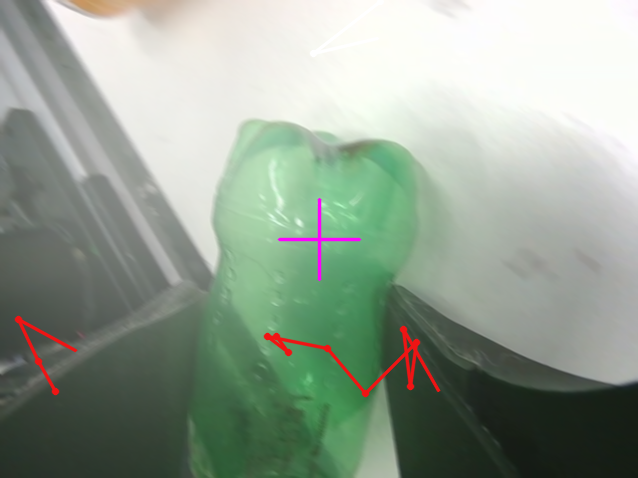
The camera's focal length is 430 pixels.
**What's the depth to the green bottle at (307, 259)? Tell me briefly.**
About 111 mm from the camera.

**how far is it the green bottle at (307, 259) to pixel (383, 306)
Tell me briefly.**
My estimate is 29 mm.

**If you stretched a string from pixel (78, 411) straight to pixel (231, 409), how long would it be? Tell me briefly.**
Around 57 mm.

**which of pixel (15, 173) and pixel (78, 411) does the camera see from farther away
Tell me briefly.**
That would be pixel (15, 173).

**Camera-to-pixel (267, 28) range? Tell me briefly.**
160 mm, roughly.

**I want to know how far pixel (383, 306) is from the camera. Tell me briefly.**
124 mm from the camera.

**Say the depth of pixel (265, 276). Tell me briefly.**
The depth is 112 mm.

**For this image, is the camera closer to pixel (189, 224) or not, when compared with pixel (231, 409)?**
no

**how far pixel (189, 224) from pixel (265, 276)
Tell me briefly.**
Close to 94 mm.

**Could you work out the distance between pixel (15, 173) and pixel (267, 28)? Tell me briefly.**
Estimated: 178 mm.

